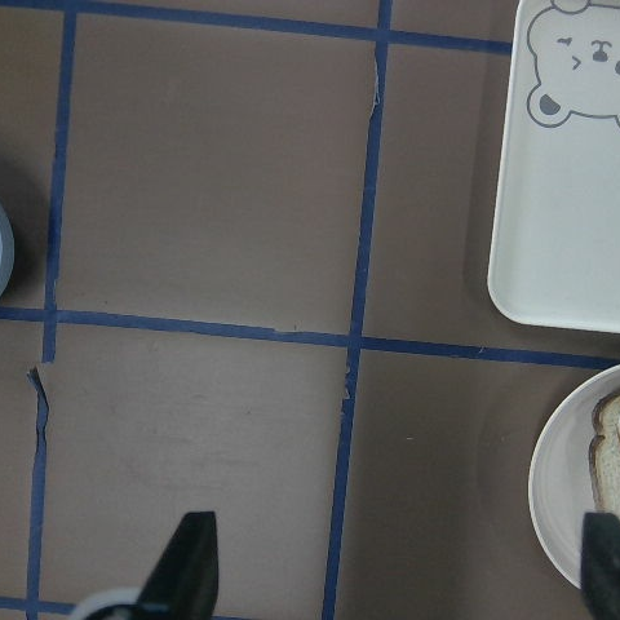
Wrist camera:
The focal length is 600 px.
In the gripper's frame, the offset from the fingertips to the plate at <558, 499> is 15 cm right, 13 cm down and 31 cm forward.
